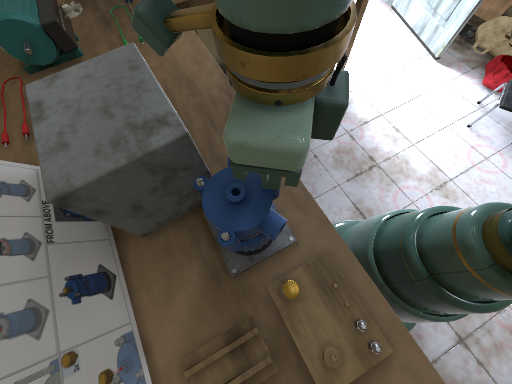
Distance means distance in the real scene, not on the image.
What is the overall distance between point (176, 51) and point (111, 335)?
0.71 metres

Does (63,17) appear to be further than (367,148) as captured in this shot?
No

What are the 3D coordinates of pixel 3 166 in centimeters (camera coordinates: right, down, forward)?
(-40.5, -4.1, 33.1)

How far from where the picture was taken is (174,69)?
23.08 inches

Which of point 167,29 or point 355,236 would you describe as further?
point 355,236

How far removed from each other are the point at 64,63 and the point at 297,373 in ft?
3.19

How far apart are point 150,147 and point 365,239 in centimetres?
65.0

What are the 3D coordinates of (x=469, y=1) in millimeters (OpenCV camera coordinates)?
(1407, -1255, 1361)

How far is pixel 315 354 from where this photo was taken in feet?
0.99

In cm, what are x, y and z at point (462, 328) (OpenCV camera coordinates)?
(95.7, 63.3, 95.7)

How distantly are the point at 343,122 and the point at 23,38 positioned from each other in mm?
1547

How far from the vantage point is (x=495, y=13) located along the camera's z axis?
1.69m

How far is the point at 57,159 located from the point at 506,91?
6.885 ft

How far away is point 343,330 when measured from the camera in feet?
1.02

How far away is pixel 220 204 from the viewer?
24.4cm

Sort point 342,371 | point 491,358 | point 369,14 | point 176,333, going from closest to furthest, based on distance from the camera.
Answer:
point 342,371, point 176,333, point 491,358, point 369,14

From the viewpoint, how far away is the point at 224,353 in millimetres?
303

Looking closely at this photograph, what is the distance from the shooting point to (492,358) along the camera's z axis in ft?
2.98

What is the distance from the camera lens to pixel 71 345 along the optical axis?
265mm

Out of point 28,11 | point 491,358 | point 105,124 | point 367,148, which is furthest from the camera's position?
point 367,148

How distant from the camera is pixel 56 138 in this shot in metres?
0.26

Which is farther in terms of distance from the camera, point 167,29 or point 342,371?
point 342,371

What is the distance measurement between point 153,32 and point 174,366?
1.344ft
